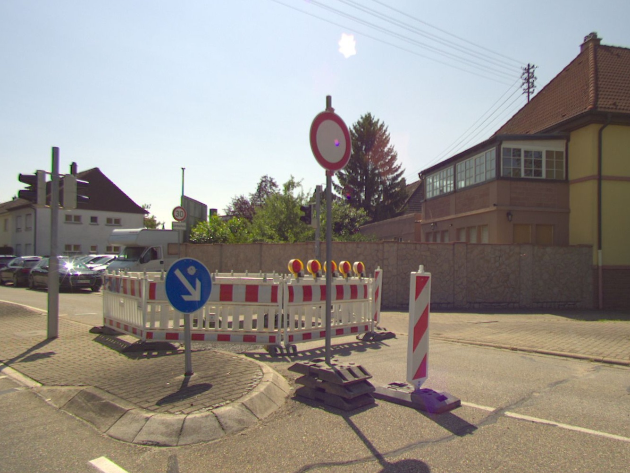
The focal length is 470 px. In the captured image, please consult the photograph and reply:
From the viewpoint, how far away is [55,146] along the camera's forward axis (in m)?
8.68

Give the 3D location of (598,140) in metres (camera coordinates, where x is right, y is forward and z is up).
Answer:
(9.95, 15.81, 3.29)

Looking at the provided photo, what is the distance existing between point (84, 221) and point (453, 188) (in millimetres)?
41528

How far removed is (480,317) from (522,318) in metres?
1.19

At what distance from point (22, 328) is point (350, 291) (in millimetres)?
6617

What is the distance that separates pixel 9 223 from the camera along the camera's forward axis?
53.6 meters

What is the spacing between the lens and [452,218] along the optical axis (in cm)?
1997

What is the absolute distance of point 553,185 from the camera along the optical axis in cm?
1693

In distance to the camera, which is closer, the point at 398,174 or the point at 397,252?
the point at 397,252

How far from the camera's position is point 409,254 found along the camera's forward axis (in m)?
14.7

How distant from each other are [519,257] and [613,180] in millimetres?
4610

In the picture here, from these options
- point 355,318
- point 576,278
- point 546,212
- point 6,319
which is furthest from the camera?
point 546,212

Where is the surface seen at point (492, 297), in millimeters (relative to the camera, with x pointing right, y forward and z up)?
(5871, 15019, -1966)

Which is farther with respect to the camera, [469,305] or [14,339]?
[469,305]

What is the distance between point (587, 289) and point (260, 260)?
36.9ft

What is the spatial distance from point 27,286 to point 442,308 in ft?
64.0

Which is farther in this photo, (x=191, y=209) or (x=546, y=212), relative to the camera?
(x=191, y=209)

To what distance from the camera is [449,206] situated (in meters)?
20.3

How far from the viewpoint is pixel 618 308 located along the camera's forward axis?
51.1ft

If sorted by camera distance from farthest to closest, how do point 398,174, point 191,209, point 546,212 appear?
point 398,174 > point 191,209 > point 546,212

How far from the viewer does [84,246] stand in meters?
49.8

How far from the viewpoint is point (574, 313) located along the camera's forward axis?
45.3 ft

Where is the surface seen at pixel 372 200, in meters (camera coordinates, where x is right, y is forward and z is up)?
(6.04, 48.28, 3.57)
